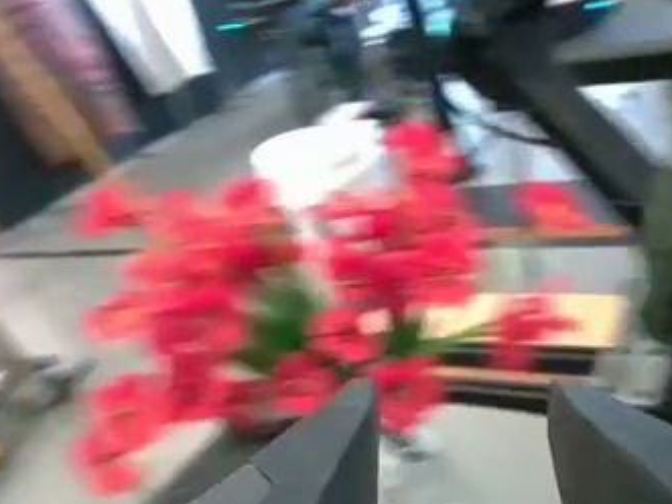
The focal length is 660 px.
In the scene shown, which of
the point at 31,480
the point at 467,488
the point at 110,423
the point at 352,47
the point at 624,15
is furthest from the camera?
the point at 352,47

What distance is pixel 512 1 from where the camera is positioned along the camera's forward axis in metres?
0.483

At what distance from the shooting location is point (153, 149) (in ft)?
17.246

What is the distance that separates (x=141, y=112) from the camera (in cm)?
508.7

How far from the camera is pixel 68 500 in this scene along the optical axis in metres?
2.169

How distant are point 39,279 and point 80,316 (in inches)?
34.99

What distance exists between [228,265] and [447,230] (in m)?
0.116

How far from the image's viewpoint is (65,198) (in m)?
4.957

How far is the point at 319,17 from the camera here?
13.189 feet

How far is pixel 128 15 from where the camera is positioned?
4858 millimetres

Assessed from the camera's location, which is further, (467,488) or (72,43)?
(72,43)

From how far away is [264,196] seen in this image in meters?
0.363

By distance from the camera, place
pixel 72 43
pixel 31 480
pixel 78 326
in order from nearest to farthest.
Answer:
pixel 31 480
pixel 78 326
pixel 72 43

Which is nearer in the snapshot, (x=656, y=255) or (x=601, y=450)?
(x=601, y=450)

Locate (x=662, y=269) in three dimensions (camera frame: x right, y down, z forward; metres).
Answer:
(0.222, 0.011, 0.426)

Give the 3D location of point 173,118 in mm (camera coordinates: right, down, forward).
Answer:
(-1205, -992, 5212)

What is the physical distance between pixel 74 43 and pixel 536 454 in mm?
4927

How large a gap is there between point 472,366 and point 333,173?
1837mm

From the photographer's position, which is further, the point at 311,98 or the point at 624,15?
the point at 311,98

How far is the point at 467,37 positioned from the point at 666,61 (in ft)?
1.678

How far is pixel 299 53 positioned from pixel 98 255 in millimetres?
1719

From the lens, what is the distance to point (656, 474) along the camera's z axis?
0.067m

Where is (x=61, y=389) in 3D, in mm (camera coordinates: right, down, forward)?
(-1135, 578, 2834)
